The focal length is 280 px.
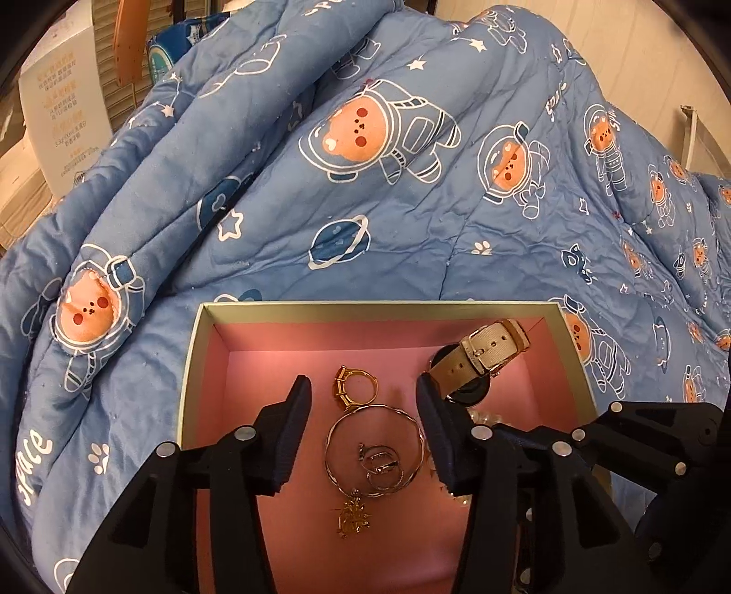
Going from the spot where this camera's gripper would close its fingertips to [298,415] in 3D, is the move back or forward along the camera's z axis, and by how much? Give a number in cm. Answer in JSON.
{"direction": "back", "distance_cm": 3.8}

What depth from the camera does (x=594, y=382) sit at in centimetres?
16.4

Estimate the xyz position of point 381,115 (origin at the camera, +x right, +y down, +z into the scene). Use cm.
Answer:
(1.0, -12.2, 14.8)

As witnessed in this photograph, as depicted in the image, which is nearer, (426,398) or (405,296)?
(426,398)

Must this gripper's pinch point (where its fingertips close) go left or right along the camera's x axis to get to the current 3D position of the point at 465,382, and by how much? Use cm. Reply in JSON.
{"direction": "right", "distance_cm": 4.5}

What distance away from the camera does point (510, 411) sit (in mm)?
151

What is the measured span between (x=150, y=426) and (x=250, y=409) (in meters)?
0.063

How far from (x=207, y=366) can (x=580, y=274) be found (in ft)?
1.090

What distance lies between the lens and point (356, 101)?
14.7 cm

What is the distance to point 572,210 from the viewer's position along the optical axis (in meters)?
0.253

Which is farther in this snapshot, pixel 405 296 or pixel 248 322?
pixel 405 296

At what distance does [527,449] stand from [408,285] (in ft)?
0.454

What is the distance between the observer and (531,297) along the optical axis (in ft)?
0.665

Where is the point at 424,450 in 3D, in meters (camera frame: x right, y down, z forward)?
(0.032, 0.076, 0.134)

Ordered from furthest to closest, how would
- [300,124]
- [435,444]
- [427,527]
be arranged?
[300,124]
[427,527]
[435,444]

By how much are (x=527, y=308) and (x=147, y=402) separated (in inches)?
8.82

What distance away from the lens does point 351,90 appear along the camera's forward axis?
174 mm

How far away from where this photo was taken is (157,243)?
0.122 meters

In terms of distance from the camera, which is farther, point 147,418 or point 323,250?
point 323,250

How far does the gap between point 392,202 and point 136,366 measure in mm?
211

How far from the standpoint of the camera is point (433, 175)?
0.631ft

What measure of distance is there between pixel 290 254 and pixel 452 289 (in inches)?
4.68

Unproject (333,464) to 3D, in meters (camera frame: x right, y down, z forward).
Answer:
(-0.016, 0.079, 0.124)

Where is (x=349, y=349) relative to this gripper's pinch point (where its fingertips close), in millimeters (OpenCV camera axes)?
(-9, -11, 30)

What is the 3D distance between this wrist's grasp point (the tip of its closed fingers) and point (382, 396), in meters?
0.025

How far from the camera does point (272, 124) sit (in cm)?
14.6

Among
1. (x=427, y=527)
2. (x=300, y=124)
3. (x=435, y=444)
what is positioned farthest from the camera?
(x=300, y=124)
